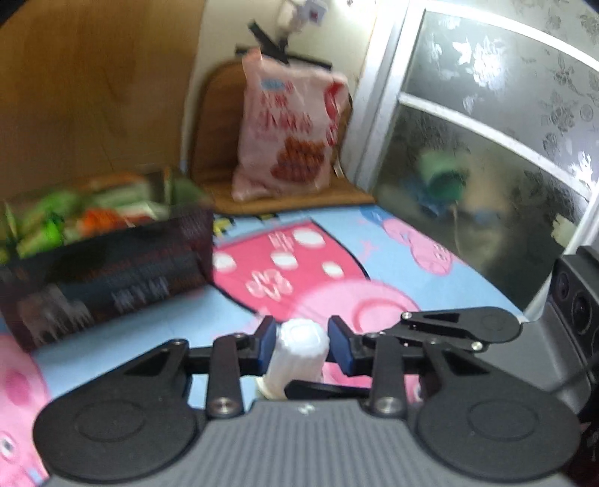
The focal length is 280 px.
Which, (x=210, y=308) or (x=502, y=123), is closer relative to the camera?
(x=210, y=308)

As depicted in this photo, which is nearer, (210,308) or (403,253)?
(210,308)

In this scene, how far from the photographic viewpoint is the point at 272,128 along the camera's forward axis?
15.50 inches

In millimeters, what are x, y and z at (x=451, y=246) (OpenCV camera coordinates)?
(344, -26, 600)

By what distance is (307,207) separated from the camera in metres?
0.454

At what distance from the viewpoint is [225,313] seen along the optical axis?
0.231 metres

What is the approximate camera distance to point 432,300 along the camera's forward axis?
1.043ft

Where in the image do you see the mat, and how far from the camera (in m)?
(393, 240), 0.432 m

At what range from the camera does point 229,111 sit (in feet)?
1.348

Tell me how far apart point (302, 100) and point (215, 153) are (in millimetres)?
174

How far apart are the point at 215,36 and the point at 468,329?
0.501 m

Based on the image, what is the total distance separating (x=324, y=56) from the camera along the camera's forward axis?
481 millimetres

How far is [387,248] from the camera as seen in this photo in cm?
40.2

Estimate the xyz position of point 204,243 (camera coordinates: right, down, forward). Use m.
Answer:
(-0.089, -0.012, 0.233)

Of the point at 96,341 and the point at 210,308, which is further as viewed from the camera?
the point at 210,308

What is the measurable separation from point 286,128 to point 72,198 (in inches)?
12.61

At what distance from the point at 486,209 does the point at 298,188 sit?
414 mm

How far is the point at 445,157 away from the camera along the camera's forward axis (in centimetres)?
55.3
